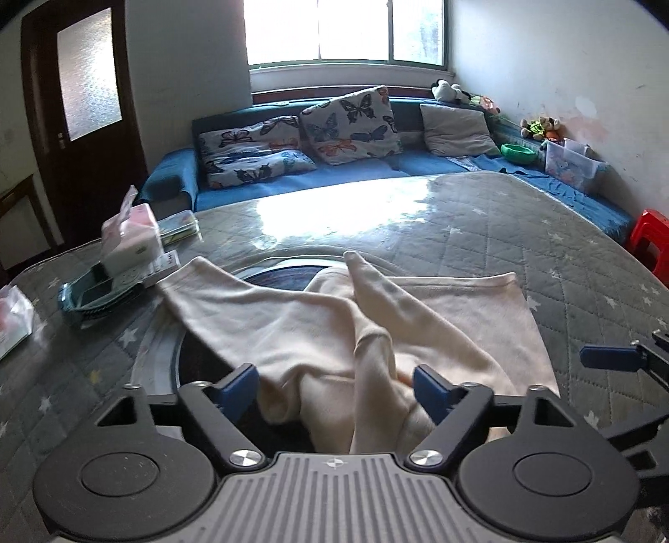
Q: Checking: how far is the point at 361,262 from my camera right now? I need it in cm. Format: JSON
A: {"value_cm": 31.0}
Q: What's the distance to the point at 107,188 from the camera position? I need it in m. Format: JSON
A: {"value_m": 1.731}
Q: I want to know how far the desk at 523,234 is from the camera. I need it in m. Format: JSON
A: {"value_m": 0.424}
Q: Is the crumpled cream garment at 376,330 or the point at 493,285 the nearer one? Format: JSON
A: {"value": "crumpled cream garment at 376,330"}
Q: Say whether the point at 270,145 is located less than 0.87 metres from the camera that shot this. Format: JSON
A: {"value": false}
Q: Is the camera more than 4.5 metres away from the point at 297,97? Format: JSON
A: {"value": false}
